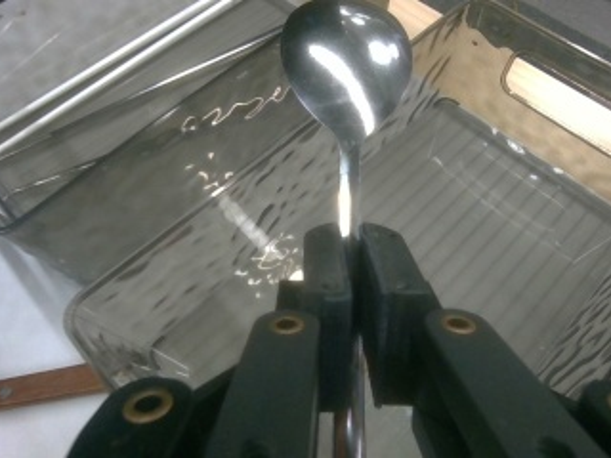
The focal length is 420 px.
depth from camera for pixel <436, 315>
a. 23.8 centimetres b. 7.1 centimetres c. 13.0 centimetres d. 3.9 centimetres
b

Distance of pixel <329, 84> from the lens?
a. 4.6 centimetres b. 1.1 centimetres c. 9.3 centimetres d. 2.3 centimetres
c

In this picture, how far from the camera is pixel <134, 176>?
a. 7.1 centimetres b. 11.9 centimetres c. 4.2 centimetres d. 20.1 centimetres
d

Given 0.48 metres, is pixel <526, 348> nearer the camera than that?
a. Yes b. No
a

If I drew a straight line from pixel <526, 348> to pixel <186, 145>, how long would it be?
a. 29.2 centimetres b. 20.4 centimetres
b

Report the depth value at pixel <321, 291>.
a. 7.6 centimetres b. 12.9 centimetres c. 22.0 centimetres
a

